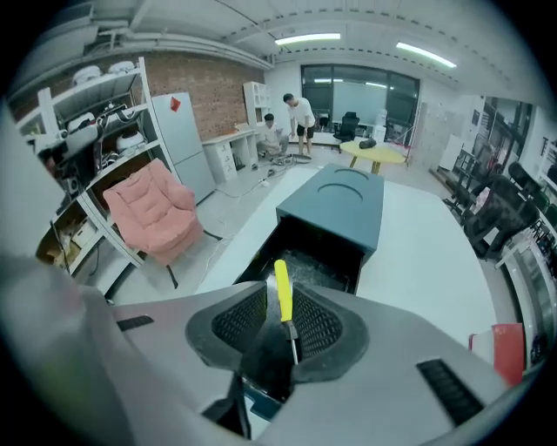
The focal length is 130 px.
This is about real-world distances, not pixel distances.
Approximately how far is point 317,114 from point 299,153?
2.01 meters

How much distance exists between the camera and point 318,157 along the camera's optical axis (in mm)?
3057

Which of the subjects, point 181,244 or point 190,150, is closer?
point 181,244

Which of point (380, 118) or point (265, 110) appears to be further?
point (265, 110)

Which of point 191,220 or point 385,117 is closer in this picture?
point 191,220

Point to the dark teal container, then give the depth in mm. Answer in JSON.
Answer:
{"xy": [340, 201], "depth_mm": 204}

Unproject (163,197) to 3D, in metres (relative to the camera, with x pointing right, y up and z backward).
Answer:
(-1.094, 0.197, -1.010)

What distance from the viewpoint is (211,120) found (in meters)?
2.18

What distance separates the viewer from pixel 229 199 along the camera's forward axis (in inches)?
74.94

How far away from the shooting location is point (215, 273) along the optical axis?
223 mm

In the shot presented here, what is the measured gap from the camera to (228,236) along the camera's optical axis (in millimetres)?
1382

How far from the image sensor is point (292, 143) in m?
4.22

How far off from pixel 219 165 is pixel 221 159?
0.10m

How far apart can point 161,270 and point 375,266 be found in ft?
5.61

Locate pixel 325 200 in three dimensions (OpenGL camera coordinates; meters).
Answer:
(0.076, 0.028, -0.208)

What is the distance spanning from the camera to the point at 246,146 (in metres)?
2.64

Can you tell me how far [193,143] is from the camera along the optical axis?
4.820ft

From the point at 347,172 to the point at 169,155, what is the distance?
182.8 cm

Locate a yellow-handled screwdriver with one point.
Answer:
(281, 288)
